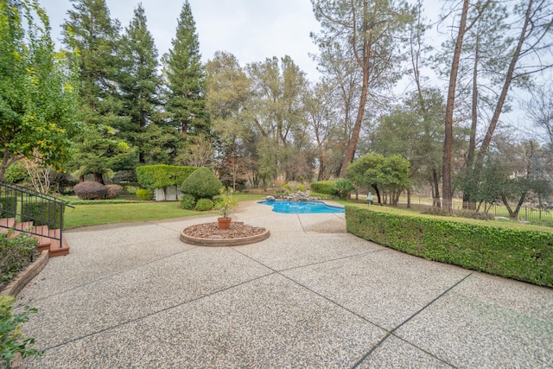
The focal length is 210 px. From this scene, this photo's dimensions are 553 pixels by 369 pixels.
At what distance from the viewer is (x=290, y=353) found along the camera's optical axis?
69.1 inches

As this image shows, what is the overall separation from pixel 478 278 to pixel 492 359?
205cm

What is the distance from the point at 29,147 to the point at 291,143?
20.5m

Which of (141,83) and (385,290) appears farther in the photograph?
(141,83)

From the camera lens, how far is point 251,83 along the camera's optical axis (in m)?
19.9

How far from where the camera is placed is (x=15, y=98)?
332cm

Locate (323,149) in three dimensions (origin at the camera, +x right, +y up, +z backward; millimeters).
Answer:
(5094, 3832, -22266)

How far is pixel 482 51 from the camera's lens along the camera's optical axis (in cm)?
1139

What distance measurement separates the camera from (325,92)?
20.1 meters

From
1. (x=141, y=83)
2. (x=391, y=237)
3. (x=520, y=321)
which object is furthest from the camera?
(x=141, y=83)

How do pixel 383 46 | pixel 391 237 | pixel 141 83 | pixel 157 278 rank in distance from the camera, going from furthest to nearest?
pixel 141 83 > pixel 383 46 > pixel 391 237 > pixel 157 278

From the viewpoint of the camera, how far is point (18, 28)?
3.60 metres

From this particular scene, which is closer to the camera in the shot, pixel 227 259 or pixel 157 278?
pixel 157 278

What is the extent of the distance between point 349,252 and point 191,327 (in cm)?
325

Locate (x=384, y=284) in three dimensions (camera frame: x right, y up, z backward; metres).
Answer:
(1.56, -1.44, -2.95)

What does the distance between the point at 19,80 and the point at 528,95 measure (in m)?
15.6

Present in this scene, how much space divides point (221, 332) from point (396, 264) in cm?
323

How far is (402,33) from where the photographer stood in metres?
13.4

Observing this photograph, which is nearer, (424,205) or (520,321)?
(520,321)

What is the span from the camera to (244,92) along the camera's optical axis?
19.1 metres

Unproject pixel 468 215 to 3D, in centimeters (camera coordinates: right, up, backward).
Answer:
(793, -128, -849)

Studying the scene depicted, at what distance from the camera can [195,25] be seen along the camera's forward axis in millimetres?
19688

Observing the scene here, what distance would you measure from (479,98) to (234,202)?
15.9 metres
